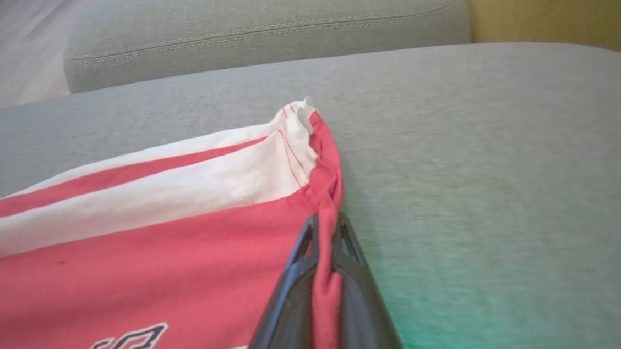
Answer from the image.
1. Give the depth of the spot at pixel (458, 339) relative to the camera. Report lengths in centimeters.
8.4 centimeters
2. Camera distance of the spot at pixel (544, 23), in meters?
0.291 meters
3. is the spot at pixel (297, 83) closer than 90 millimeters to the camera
no
